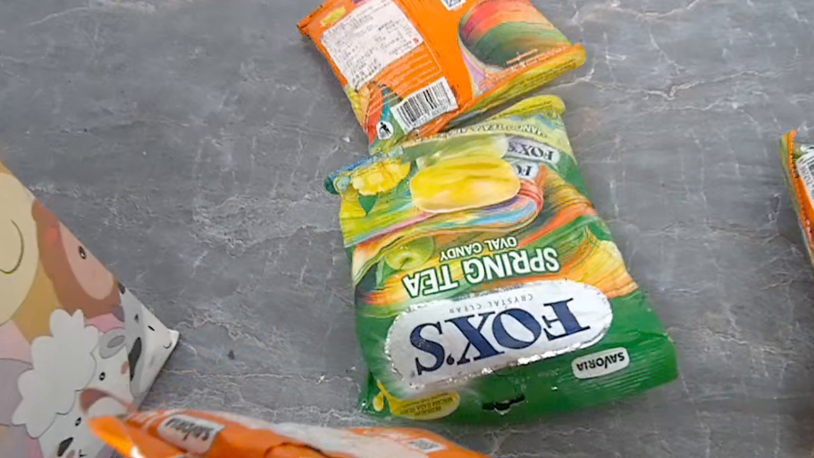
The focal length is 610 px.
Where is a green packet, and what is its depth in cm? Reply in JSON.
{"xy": [505, 318], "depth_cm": 25.8}
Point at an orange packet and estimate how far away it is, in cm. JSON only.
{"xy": [433, 41], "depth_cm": 34.7}
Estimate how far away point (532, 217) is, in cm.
28.0
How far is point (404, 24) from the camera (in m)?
0.356
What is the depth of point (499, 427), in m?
0.269
